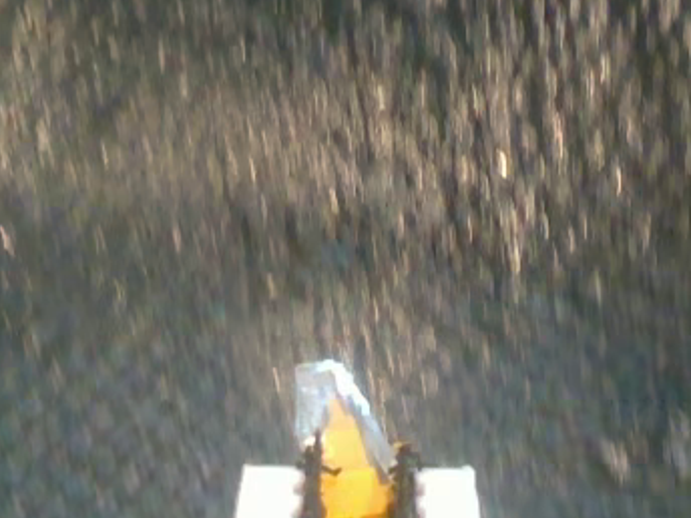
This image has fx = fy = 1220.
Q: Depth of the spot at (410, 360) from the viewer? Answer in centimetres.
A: 36.7 cm
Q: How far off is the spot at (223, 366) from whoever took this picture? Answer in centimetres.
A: 35.9 cm
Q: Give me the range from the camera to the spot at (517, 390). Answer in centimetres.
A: 37.0 cm
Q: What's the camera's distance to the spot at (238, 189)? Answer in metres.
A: 0.368 m
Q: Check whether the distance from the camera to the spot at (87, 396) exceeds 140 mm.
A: Yep
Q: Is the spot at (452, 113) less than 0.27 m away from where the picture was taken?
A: Nope
